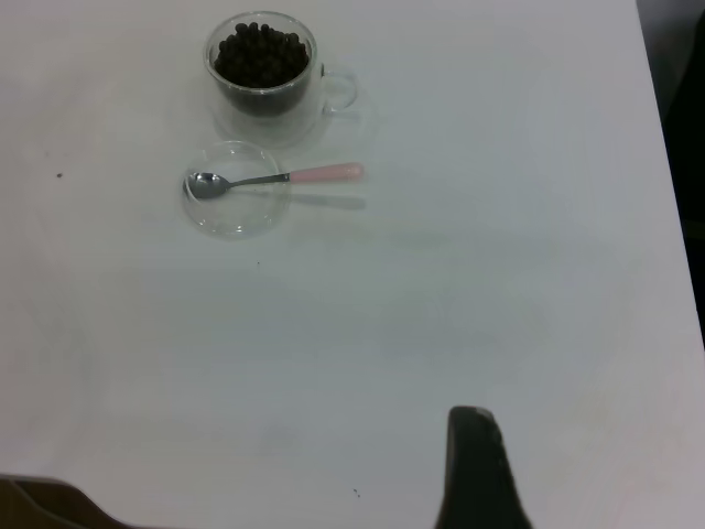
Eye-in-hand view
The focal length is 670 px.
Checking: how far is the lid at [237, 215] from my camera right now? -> around 0.545 m
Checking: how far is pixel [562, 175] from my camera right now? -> around 0.573 m
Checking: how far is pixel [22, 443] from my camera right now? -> around 0.453 m
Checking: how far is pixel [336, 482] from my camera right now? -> around 0.446 m
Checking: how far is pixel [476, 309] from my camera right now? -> around 0.510 m
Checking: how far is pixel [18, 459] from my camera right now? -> around 0.448 m
